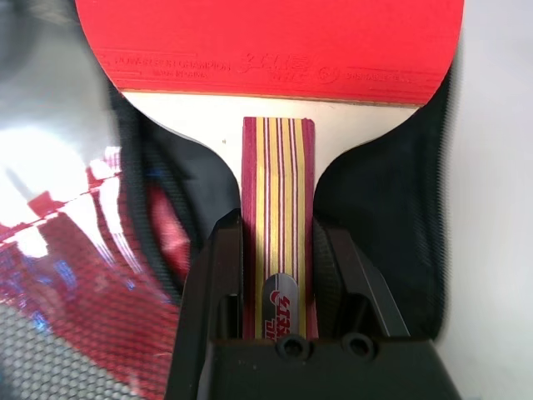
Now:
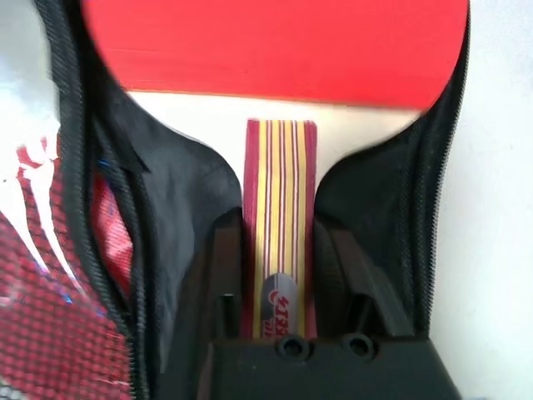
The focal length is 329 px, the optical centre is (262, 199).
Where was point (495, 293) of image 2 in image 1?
[512, 252]
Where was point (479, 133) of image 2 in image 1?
[477, 112]
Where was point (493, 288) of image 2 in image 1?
[510, 247]
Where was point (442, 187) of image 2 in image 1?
[450, 163]
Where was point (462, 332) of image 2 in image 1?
[487, 290]
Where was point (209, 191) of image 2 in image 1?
hidden
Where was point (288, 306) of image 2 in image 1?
moved
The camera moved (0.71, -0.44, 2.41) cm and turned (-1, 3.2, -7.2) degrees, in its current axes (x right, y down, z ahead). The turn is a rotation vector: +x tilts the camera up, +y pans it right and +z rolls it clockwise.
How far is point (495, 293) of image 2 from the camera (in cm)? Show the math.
Same point in image 1: (512, 252)
Lens distortion: small
Corrected for the turn = (512, 252) rotated by (1, -3.2, 7.2) degrees = (476, 273)
Parallax in y = 273 - 293 = -20 px
Pixels from centre = 273 - 199 = 74 px
Depth = (focal length × move down - pixels from centre × move ahead) / parallax = (329 × (-0.44) - 74 × 2.41) / (-20) = (-144.76 - 178.34) / (-20) = -323.1 / (-20) = 16.2 cm
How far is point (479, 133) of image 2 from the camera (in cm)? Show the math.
Same point in image 1: (477, 112)
Lens distortion: small
Corrected for the turn = (477, 112) rotated by (1, -3.2, 7.2) degrees = (462, 135)
Parallax in x = 462 - 479 = -17 px
Pixels from centre = 462 - 262 = 200 px
Depth = (focal length × move right - pixels from centre × move ahead) / parallax = (329 × 0.71 - 200 × 2.41) / (-17) = (233.59 - 482) / (-17) = -248.41 / (-17) = 14.6 cm
